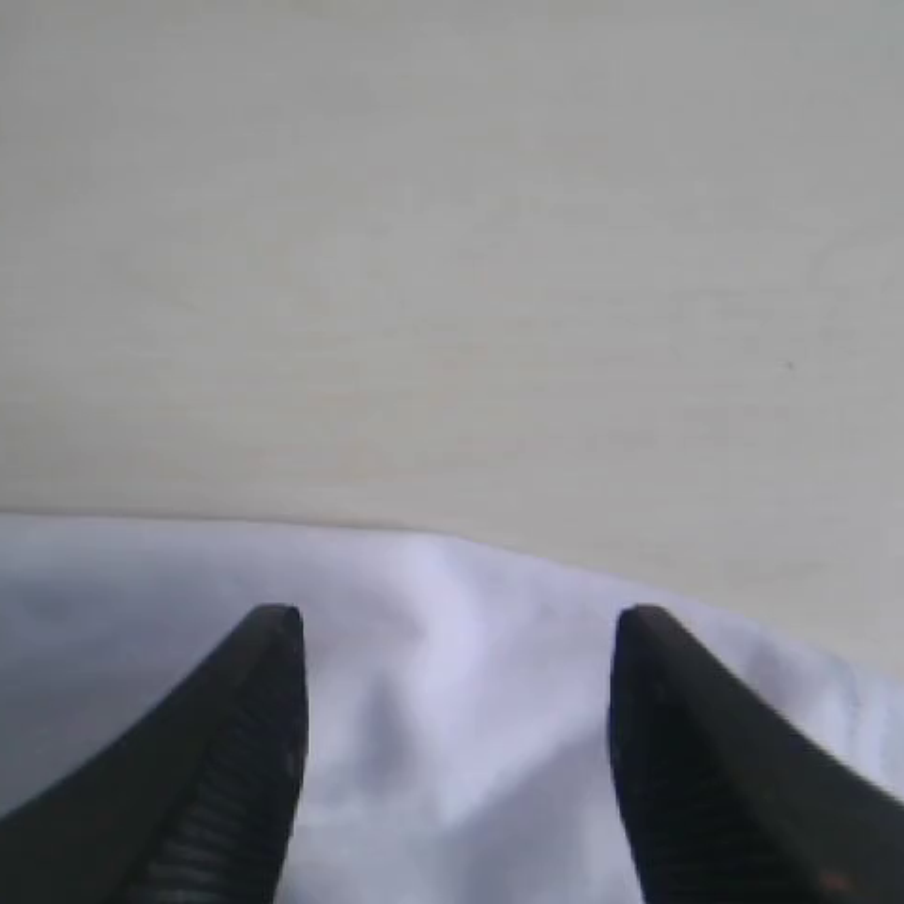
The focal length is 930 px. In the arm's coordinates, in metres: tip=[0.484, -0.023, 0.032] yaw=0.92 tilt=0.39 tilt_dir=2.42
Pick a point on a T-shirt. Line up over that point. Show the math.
T-shirt: pixel (458, 737)
Going straight down, the gripper lands at: (435, 595)
Gap right in the image: about 0.005 m
Gap up in the image: about -0.026 m
Image right, in the arm's axes = (cos(yaw), sin(yaw)) = (cos(0.92), sin(0.92)) = (0.606, 0.796)
Image up, in the arm's axes = (-sin(yaw), cos(yaw)) = (-0.796, 0.606)
Move = gap right * image right + gap up * image up = 0.005 * (0.606, 0.796) + (-0.026) * (-0.796, 0.606) = (0.024, -0.012) m
Goal = tip + move = (0.484, -0.023) + (0.024, -0.012) = (0.508, -0.035) m
Distance to move = sqrt(0.024^2 + (-0.012)^2) = 0.027 m
Already lined up (within 0.02 m)? 0.027 >= 0.02, so no
